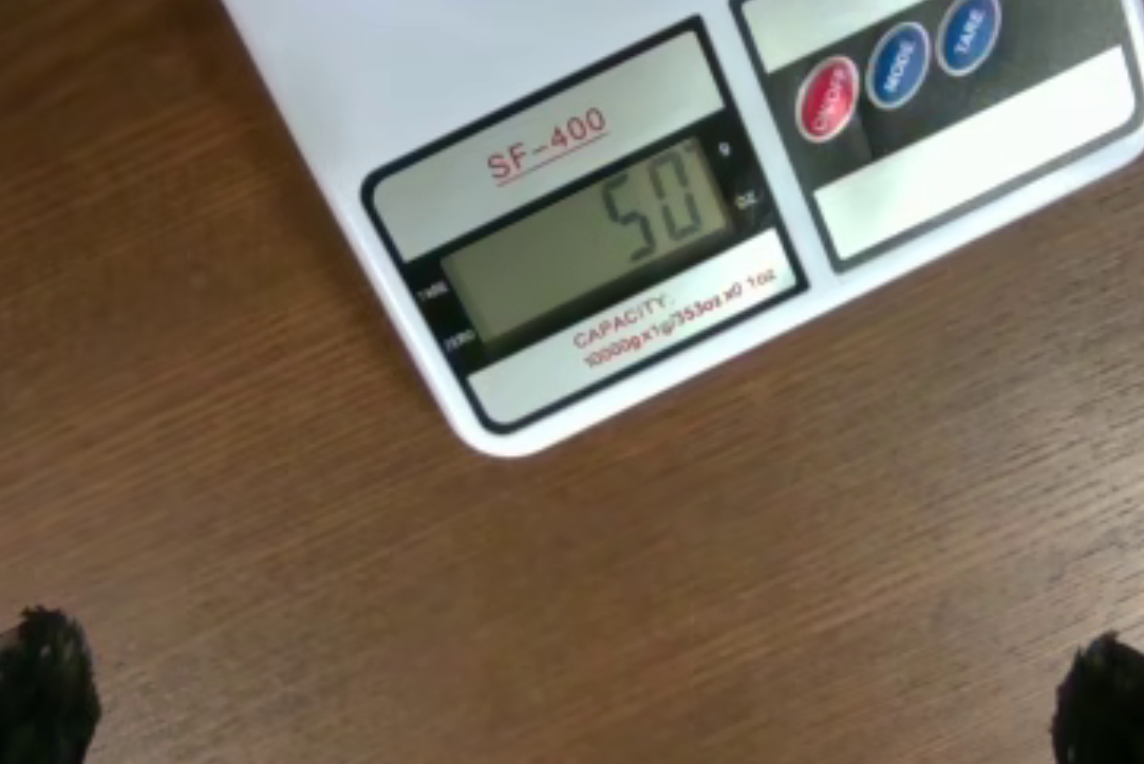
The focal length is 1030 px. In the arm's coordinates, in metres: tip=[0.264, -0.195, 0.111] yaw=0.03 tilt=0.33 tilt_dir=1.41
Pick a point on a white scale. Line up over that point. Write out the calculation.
White scale: pixel (695, 68)
Where the gripper would land: (553, 431)
Gap right in the image ≈ 0.024 m
Gap up in the image ≈ 0.067 m
Image right, in the arm's axes = (cos(yaw), sin(yaw)) = (cos(0.03), sin(0.03)) = (1.000, 0.030)
Image up, in the arm's axes = (-sin(yaw), cos(yaw)) = (-0.030, 1.000)
Move = gap right * image right + gap up * image up = 0.024 * (1.000, 0.030) + 0.067 * (-0.030, 1.000) = (0.022, 0.068) m
New position = tip + move = (0.264, -0.195) + (0.022, 0.068) = (0.286, -0.127) m
Length of the move = sqrt(0.022^2 + 0.068^2) = 0.071 m
Lined up already (within 0.02 m)? 0.071 >= 0.02, so no
